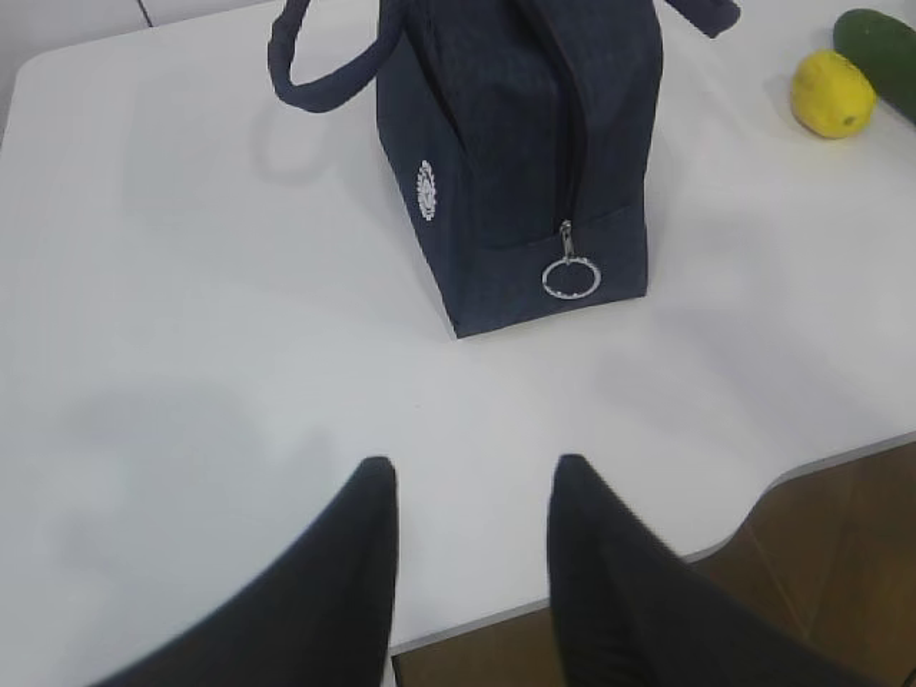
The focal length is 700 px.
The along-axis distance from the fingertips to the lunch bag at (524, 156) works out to 9 in.
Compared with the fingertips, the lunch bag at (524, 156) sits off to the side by 1 in right.
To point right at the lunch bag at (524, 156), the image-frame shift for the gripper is up.
